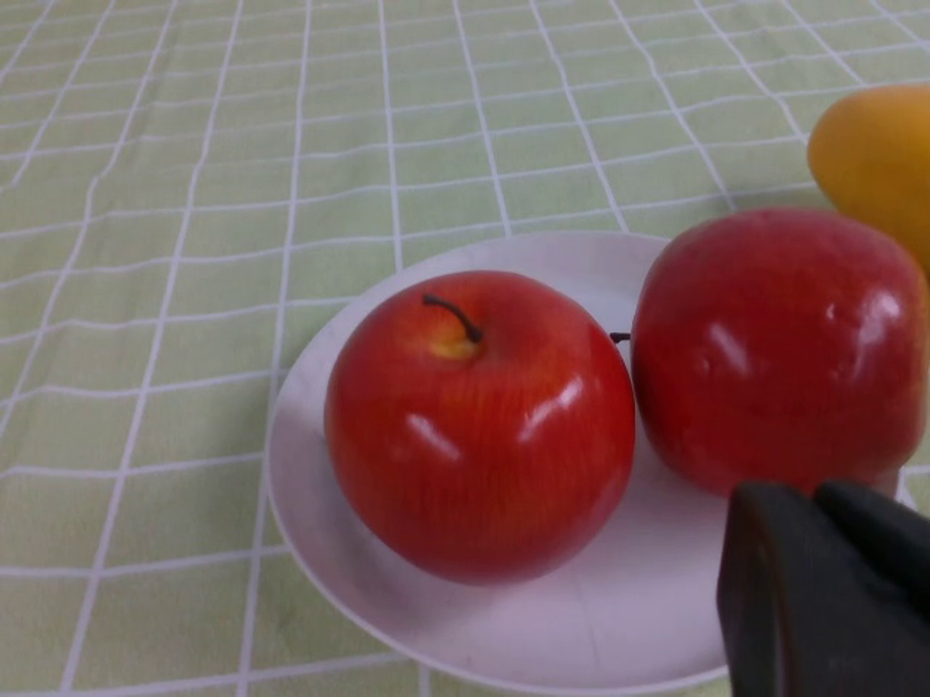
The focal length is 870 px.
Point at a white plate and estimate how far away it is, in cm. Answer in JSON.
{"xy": [621, 623], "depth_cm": 23.3}
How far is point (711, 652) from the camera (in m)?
0.223
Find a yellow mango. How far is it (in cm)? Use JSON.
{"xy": [869, 141], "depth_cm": 31.6}
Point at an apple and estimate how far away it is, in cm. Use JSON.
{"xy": [480, 417], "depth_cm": 20.0}
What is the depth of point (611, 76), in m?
0.478
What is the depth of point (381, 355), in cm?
21.3
